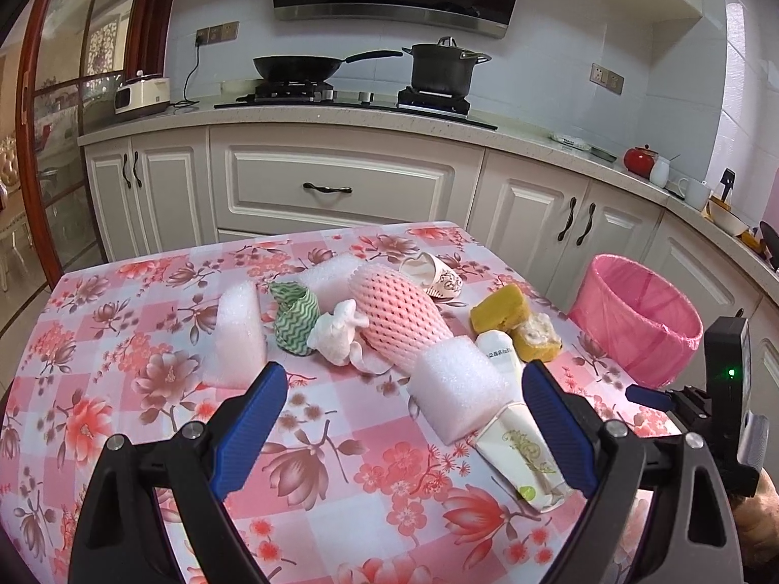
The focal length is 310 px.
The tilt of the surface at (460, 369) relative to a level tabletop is 5 degrees.
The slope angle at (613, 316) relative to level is 88 degrees.
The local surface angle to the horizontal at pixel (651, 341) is 89 degrees.
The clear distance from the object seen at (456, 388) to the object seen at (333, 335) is 39 millimeters.
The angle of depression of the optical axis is 36 degrees.
